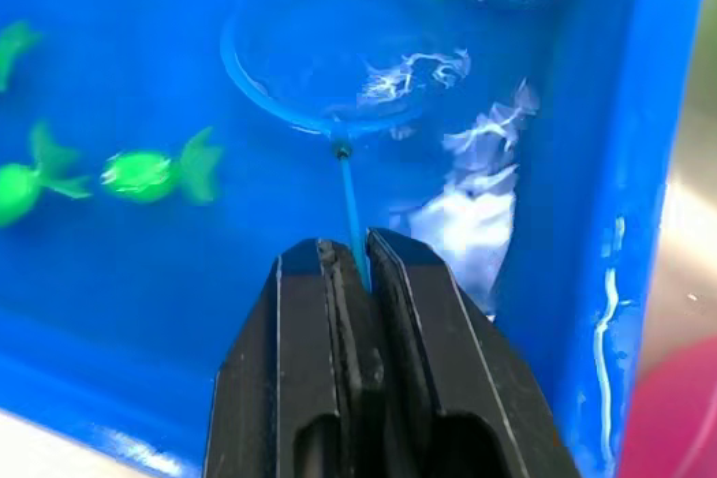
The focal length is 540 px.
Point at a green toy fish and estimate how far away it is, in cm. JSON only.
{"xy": [137, 175], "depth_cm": 14.5}
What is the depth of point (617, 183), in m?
0.095
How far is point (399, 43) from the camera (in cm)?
15.8
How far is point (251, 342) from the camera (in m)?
0.067
